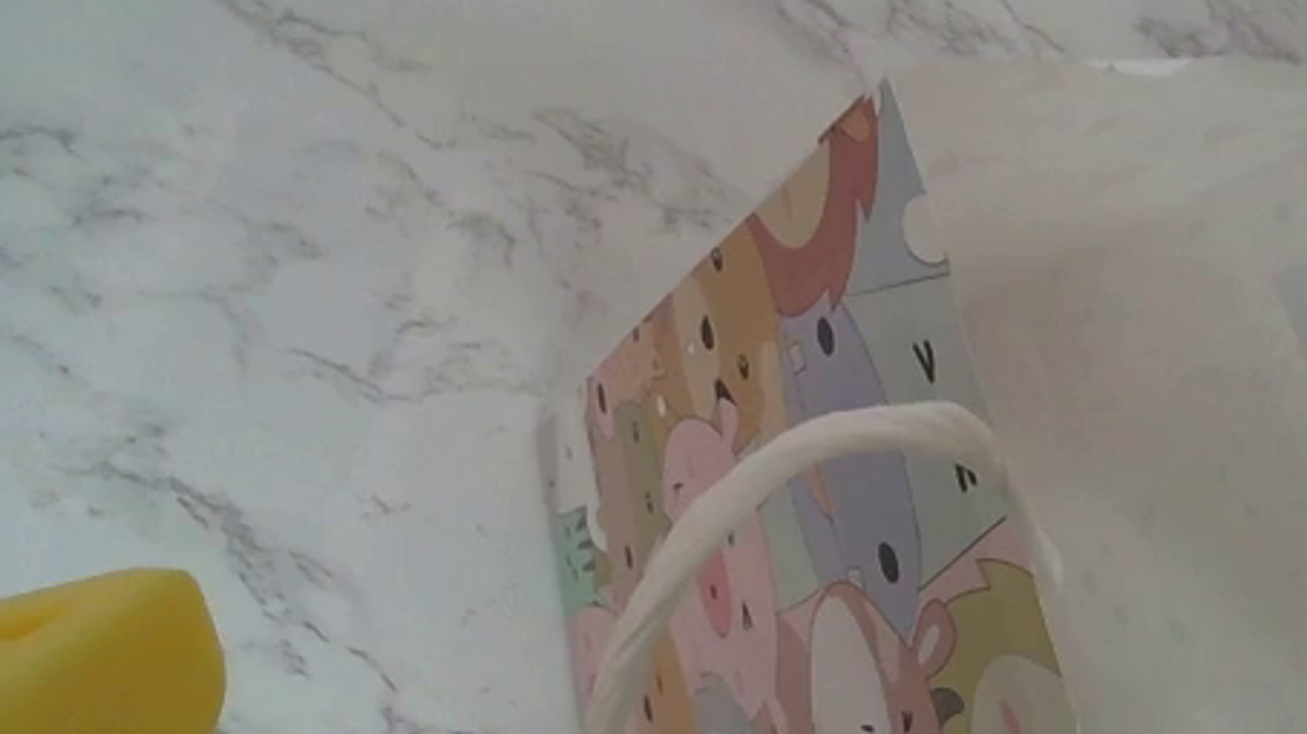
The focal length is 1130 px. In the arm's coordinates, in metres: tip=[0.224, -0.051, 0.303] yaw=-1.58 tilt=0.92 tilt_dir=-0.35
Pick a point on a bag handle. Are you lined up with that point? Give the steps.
Bag handle: at (945, 430)
Spot straight below the gripper: (408, 668)
Error right in the picture ≈ 0.036 m
Error up in the picture ≈ 0.027 m
Picture right, in the arm's axes = (cos(yaw), sin(yaw)) = (cos(-1.58), sin(-1.58)) = (-0.009, -1.000)
Picture up, in the arm's axes = (-sin(yaw), cos(yaw)) = (1.000, -0.009)
Move = error right * picture right + error up * picture up = 0.036 * (-0.009, -1.000) + 0.027 * (1.000, -0.009) = (0.027, -0.036) m
Target = tip + move = (0.224, -0.051) + (0.027, -0.036) = (0.251, -0.087) m
Distance to move = sqrt(0.027^2 + (-0.036)^2) = 0.045 m
Lined up (within 0.02 m)? 0.045 >= 0.02, so no
